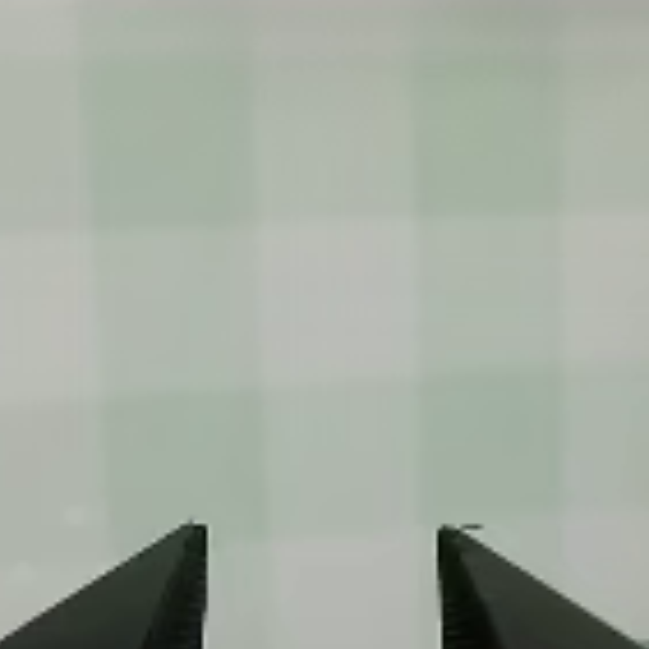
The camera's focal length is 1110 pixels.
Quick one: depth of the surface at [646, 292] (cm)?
Its depth is about 29.4 centimetres.
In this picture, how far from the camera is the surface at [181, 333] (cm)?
Around 27.0 centimetres.
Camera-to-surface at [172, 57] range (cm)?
About 26.5 centimetres from the camera.
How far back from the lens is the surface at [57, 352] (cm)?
26.4 centimetres from the camera.
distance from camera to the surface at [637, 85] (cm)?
29.0 centimetres, roughly.
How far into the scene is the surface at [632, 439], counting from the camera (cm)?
Somewhere near 29.6 centimetres.
